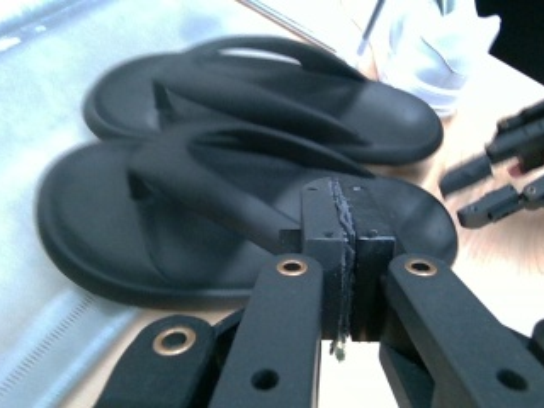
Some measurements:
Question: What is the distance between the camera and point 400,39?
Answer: 33.8 cm

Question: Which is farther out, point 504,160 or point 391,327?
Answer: point 504,160

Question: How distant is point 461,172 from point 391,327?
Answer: 22.5 cm

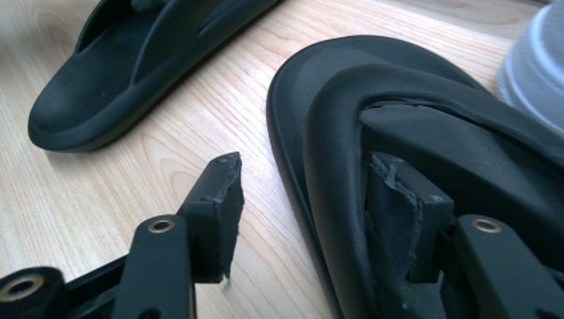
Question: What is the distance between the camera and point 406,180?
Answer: 7.9 cm

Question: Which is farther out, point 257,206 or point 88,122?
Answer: point 88,122

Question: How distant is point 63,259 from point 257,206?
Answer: 12.1 cm

